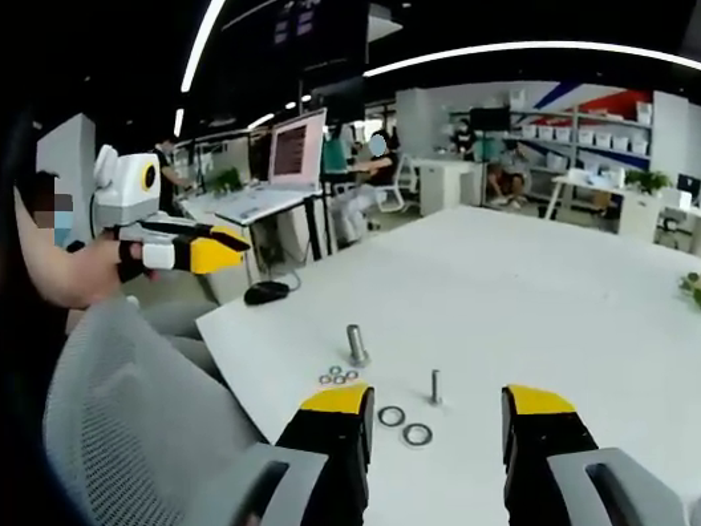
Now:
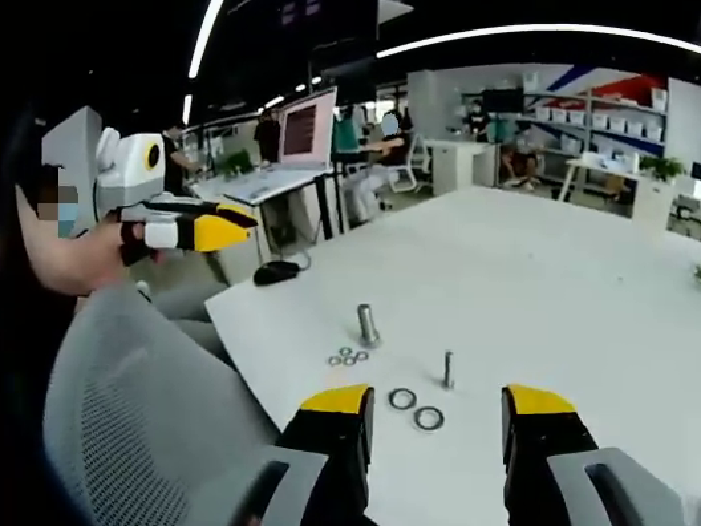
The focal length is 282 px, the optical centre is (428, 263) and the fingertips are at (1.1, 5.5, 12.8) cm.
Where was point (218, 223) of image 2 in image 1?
[213, 247]
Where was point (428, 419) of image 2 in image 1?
[417, 435]
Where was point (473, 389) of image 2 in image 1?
[462, 404]
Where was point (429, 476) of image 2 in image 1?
[420, 488]
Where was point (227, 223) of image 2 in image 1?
[221, 247]
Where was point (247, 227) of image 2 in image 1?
[240, 251]
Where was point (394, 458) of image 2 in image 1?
[386, 472]
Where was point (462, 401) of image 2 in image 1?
[451, 417]
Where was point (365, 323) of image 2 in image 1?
[354, 343]
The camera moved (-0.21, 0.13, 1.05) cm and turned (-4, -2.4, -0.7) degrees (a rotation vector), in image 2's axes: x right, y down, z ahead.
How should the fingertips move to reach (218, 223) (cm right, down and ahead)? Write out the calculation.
Same point in image 1: (213, 247)
Lens distortion: too large to triangulate
Depth ≈ 18.9 cm
Right of the camera ≈ -17.9 cm
Down from the camera ≈ -3.4 cm
Offset = (right, down, depth) - fingertips = (-17.9, -3.4, 18.9) - (1.1, 5.5, 12.8) = (-19.0, -8.9, 6.1) cm
If I closed now, would that point be between the fingertips? no
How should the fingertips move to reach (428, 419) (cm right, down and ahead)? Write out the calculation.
Same point in image 1: (417, 435)
Lens distortion: too large to triangulate
Depth ≈ 28.3 cm
Right of the camera ≈ 0.0 cm
Down from the camera ≈ 17.6 cm
Offset = (right, down, depth) - fingertips = (0.0, 17.6, 28.3) - (1.1, 5.5, 12.8) = (-1.1, 12.1, 15.5) cm
If I closed now, would that point be between the fingertips? no
